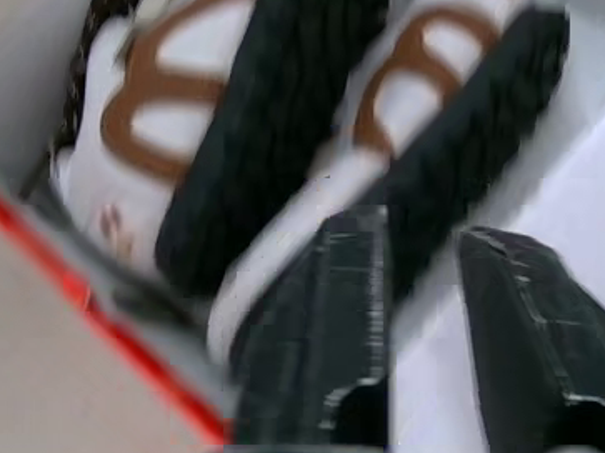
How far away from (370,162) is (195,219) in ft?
0.16

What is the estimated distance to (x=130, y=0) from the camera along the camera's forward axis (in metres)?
0.20

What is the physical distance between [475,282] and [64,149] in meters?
0.15

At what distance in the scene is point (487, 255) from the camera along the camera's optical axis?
0.09 meters

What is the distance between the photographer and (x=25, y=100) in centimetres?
21.6

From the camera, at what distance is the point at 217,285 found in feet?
0.62

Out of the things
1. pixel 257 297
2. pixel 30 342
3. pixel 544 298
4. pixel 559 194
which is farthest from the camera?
pixel 30 342

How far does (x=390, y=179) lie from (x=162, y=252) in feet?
0.21

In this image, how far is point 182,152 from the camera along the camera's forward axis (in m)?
0.18

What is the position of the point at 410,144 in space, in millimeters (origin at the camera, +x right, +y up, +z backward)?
(30, 23, -181)

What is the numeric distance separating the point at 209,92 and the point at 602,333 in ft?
0.45

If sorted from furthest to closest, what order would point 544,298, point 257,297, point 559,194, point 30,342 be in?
point 30,342 → point 257,297 → point 559,194 → point 544,298

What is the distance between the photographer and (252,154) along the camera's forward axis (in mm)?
180

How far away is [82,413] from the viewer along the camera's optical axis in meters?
0.24

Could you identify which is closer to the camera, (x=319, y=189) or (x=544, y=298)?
(x=544, y=298)

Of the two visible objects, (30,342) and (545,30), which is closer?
(545,30)

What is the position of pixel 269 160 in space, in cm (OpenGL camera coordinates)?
(-0.9, 1.9, -18.6)

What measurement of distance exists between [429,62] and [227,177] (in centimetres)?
6.9

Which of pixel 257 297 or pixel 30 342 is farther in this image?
pixel 30 342

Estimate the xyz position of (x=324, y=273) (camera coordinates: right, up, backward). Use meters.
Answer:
(0.003, -0.006, -0.078)

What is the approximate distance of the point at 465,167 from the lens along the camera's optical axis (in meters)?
0.19

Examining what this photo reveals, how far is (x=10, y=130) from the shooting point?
21.8cm
